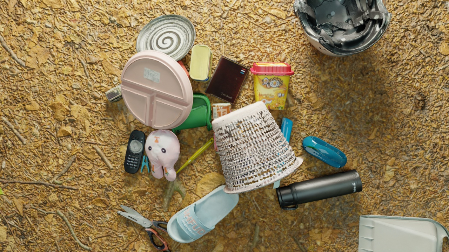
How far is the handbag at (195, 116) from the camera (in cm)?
95.2
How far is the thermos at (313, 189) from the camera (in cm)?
97.0
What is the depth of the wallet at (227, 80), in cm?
95.9
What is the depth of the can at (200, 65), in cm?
92.2
